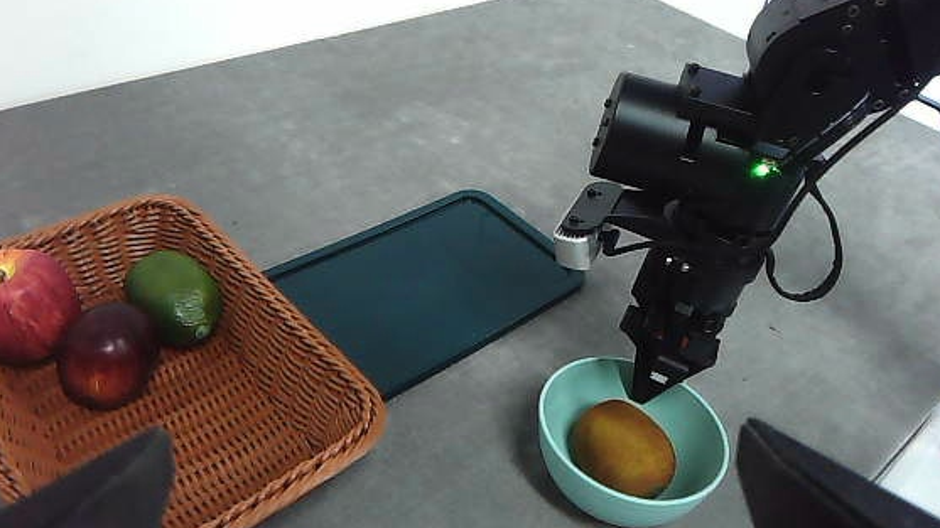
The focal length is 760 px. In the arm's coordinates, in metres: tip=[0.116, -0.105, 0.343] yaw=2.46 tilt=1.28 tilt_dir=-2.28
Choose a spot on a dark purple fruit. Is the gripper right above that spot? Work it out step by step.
Dark purple fruit: pixel (105, 355)
Where the gripper would land: below the picture
Error right in the picture: about -0.199 m
Error up in the picture: about 0.264 m
Picture right, in the arm's axes = (cos(yaw), sin(yaw)) = (cos(2.46), sin(2.46)) = (-0.777, 0.630)
Picture up, in the arm's axes = (-sin(yaw), cos(yaw)) = (-0.630, -0.777)
Move = error right * picture right + error up * picture up = -0.199 * (-0.777, 0.630) + 0.264 * (-0.630, -0.777) = (-0.012, -0.330) m
Goal = tip + move = (0.116, -0.105) + (-0.012, -0.330) = (0.104, -0.435) m
Length of the move = sqrt((-0.012)^2 + (-0.330)^2) = 0.330 m
Lined up (within 0.02 m)? 0.330 >= 0.02, so no
